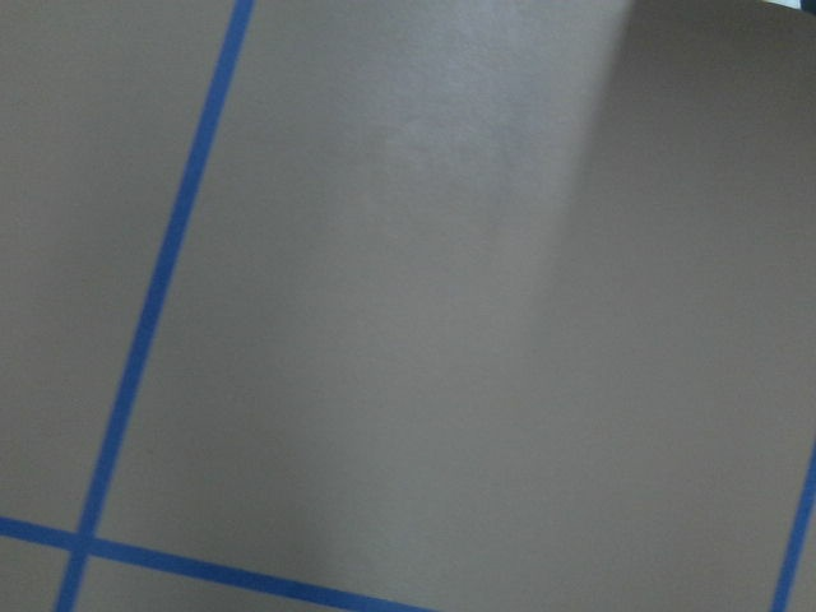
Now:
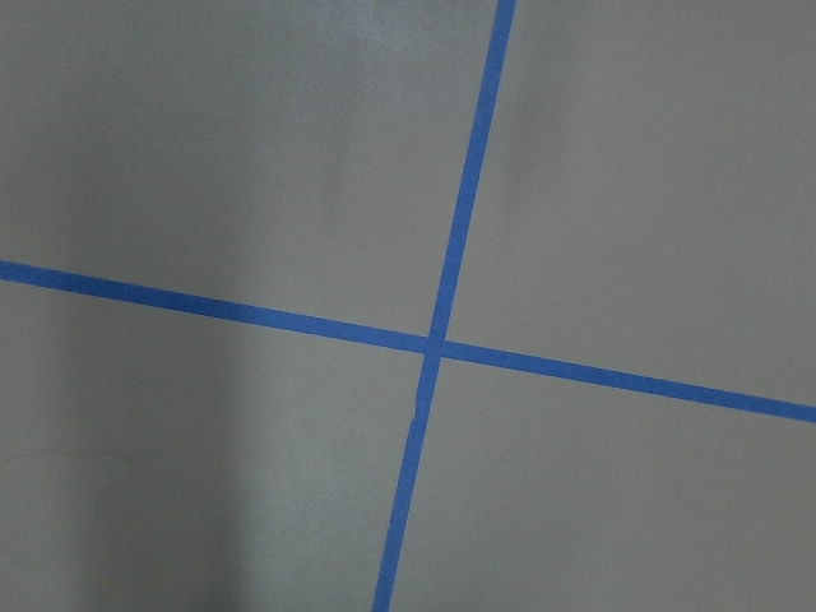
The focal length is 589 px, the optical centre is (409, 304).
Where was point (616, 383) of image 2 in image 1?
out of view
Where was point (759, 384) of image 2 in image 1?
out of view
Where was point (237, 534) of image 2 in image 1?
out of view
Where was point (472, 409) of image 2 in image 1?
out of view
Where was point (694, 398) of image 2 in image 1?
out of view
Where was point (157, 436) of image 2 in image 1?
out of view
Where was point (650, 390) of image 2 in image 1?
out of view
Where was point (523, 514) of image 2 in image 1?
out of view
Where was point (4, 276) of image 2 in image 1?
out of view
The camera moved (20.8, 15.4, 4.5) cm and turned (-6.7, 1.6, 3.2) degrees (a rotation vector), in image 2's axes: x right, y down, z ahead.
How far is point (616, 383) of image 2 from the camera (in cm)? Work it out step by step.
Match in image 1: out of view, so can't triangulate
Depth ≈ 36.1 cm
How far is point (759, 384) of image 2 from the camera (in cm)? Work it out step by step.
Match in image 1: out of view, so can't triangulate
Depth ≈ 37.2 cm
